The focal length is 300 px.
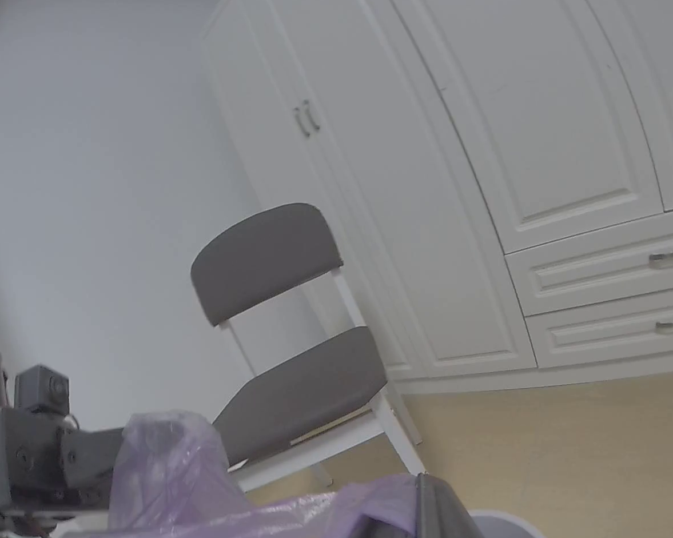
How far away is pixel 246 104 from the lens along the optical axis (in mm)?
1092

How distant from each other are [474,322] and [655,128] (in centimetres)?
68.2

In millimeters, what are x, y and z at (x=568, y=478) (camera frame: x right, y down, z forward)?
(474, 433, 396)

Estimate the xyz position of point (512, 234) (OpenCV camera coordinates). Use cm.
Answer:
(42.1, -10.0, 64.8)

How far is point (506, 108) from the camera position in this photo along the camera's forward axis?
572 mm

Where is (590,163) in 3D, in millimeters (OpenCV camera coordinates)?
(524, -258, 485)

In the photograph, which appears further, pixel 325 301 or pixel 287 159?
pixel 325 301

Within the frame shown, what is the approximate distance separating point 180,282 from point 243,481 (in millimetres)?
822

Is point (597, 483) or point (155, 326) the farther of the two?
point (155, 326)

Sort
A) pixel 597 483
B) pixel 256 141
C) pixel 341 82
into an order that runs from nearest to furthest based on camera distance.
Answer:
pixel 597 483, pixel 341 82, pixel 256 141

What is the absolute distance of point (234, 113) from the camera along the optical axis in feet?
3.782

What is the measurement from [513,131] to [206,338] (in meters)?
1.163

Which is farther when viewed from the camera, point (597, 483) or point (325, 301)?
point (325, 301)

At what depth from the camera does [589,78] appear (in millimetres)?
433

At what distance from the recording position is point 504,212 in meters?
0.649

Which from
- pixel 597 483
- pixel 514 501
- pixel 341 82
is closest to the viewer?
pixel 597 483

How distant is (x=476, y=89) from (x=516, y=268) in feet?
1.473

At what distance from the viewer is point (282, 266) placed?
75.5cm

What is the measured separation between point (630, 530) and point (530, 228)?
68.0 cm

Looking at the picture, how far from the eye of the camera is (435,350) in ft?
3.022

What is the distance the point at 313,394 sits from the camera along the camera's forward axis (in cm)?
45.5

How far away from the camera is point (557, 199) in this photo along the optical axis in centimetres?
55.6

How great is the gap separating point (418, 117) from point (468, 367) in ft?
2.496
